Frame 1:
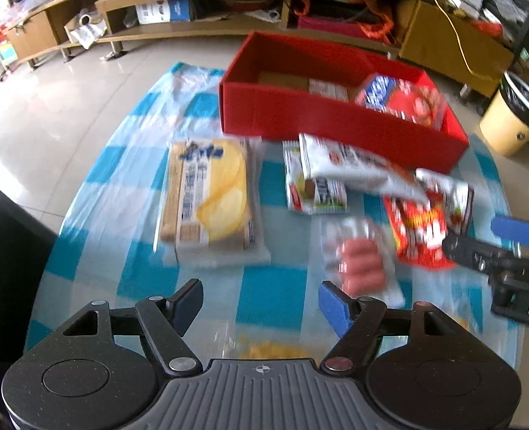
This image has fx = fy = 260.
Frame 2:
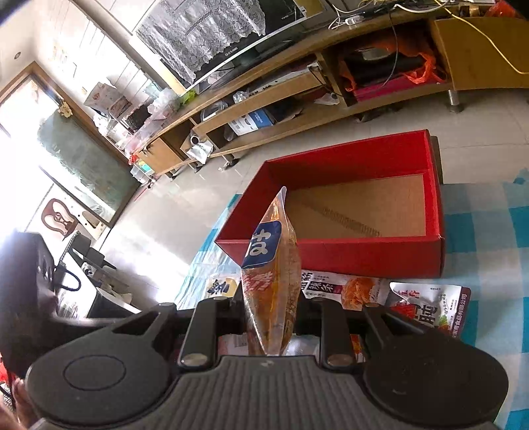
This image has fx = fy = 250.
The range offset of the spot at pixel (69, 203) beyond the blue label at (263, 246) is 225 centimetres.
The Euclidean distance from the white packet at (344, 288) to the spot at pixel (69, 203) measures 337 centimetres.
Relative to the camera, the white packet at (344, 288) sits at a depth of 24 centimetres.
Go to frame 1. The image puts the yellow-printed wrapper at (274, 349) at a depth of 19 centimetres.
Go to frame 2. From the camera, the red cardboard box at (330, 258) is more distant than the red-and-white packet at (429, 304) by 6 centimetres.
